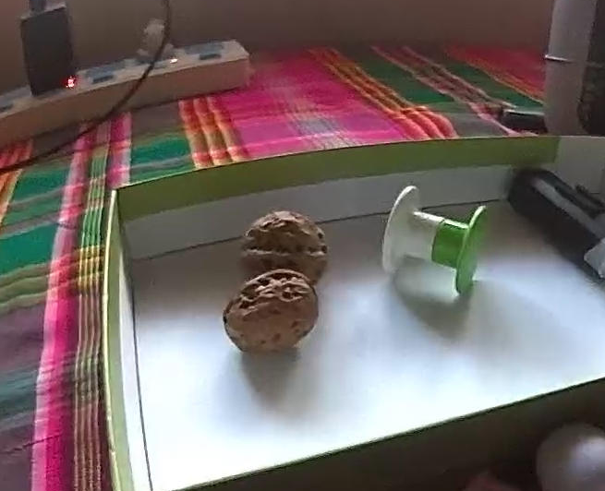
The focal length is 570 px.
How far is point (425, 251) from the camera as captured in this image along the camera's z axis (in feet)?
0.639

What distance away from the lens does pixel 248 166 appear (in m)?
0.227

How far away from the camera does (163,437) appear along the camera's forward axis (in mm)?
153

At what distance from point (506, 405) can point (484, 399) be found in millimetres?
50

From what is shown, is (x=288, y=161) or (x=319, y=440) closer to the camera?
(x=319, y=440)

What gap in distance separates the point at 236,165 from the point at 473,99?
0.256 m

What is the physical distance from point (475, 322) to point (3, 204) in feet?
0.874

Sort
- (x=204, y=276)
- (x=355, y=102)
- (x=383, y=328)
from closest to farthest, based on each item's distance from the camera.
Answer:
1. (x=383, y=328)
2. (x=204, y=276)
3. (x=355, y=102)

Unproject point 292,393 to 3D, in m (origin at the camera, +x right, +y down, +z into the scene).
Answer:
(-0.003, 0.044, 0.166)

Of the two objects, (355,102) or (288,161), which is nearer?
(288,161)

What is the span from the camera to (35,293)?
8.80 inches

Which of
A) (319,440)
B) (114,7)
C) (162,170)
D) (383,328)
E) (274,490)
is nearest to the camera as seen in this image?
(274,490)

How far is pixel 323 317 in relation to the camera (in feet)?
0.639

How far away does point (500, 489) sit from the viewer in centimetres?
11.4

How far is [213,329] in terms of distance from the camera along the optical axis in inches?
7.59

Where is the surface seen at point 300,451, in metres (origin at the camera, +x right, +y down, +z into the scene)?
(-0.001, 0.056, 0.148)

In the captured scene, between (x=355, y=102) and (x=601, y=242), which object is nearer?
(x=601, y=242)

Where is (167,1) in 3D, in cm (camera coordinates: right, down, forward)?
(-14.2, -24.9, 52.4)

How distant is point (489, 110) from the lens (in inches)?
15.35

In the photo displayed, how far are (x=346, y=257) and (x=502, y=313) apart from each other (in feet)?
0.212

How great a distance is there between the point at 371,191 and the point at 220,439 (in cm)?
13.2

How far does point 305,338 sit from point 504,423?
0.270 feet

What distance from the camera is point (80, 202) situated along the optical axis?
28.8 centimetres
